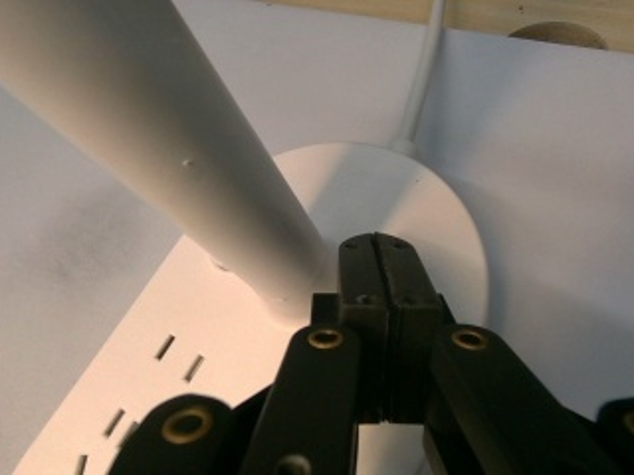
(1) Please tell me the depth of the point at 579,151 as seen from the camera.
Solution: 0.146 m.
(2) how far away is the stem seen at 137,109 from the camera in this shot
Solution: 0.052 m.
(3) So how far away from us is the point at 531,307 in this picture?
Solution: 0.129 m.
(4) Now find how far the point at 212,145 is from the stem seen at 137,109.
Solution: 0.012 m.
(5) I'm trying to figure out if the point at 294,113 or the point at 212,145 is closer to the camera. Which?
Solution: The point at 212,145.
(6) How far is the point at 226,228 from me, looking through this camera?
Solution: 0.077 m.
